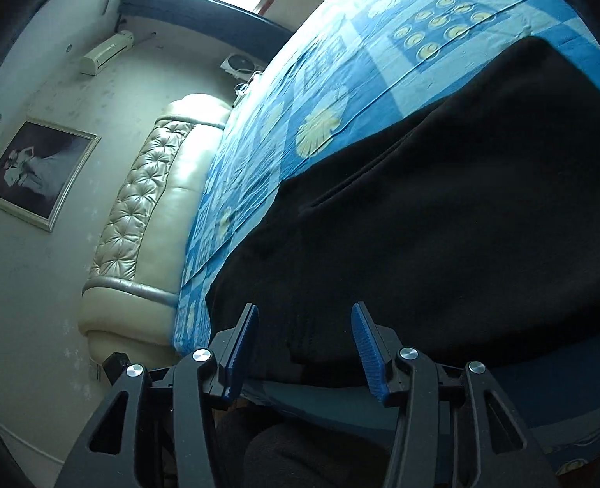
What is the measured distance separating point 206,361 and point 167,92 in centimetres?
259.0

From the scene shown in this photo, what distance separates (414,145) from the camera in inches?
5.06

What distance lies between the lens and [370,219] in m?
0.156

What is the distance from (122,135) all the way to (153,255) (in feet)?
4.006

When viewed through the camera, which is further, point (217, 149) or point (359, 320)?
point (217, 149)

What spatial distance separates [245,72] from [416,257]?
2.824 m

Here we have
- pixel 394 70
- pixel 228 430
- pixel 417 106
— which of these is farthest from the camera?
pixel 228 430

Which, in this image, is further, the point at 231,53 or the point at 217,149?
the point at 231,53

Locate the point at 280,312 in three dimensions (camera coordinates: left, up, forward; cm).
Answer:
(1.9, -6.6, 22.4)

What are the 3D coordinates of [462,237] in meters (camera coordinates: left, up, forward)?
(-0.082, 0.004, 0.101)

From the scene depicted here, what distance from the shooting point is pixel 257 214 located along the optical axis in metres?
0.410

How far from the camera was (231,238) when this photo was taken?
524 millimetres

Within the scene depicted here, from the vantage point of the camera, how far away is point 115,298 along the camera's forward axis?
871mm

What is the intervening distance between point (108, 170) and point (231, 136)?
1.024 m

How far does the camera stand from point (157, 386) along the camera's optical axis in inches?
2.39

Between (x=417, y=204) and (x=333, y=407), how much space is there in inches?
6.31

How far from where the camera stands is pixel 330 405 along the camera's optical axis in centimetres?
15.7

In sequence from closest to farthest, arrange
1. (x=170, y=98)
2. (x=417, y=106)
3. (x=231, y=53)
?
(x=417, y=106)
(x=170, y=98)
(x=231, y=53)

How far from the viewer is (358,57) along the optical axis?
11.25 inches

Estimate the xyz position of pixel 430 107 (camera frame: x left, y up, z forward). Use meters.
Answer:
(-0.091, 0.097, 0.130)

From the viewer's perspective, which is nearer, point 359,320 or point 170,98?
point 359,320

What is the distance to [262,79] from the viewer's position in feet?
3.621

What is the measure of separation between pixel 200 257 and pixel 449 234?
0.859 m
